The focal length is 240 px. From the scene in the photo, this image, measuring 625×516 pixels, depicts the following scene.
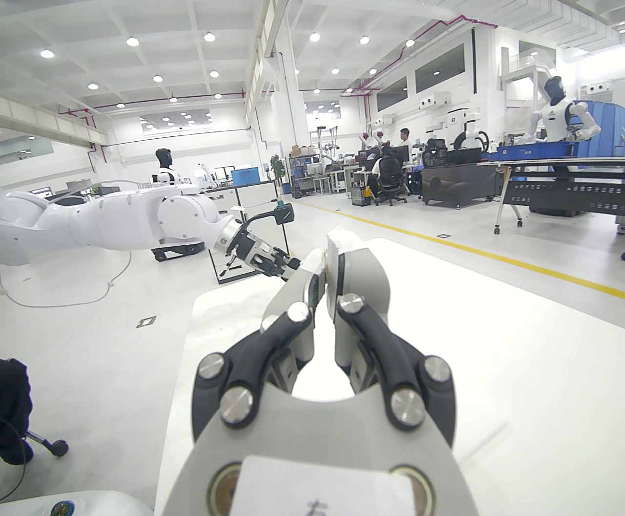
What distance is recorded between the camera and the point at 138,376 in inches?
55.14

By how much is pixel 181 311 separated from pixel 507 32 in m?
7.80

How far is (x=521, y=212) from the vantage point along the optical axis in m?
3.03

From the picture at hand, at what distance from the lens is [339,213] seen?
4733mm

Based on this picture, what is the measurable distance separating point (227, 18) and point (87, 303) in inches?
206.72

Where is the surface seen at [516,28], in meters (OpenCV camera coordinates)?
(4.016, -4.364, 3.993)

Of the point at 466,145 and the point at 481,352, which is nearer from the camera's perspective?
the point at 481,352

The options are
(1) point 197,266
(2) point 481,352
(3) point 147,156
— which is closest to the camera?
(2) point 481,352

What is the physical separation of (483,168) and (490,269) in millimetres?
2922

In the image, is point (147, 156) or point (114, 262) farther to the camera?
point (147, 156)

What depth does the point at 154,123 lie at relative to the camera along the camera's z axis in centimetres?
639.8

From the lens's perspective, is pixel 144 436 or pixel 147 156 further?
pixel 147 156

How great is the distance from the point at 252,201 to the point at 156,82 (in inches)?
238.06

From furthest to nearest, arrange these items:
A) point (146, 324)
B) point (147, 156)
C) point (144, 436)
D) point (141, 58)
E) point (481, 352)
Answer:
1. point (147, 156)
2. point (141, 58)
3. point (146, 324)
4. point (144, 436)
5. point (481, 352)

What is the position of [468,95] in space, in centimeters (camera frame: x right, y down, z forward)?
(365.1, -360.8, 517.7)

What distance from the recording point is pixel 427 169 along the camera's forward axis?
14.578 feet

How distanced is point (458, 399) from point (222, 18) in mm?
6082

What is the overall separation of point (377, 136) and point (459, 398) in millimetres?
7419

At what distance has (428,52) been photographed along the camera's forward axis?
5626 millimetres

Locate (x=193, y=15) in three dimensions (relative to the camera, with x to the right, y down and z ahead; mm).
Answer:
(-2090, -4058, 3650)

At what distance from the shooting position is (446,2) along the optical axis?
3408mm

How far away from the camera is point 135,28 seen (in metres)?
3.63

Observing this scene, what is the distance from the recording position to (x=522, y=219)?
278.2cm
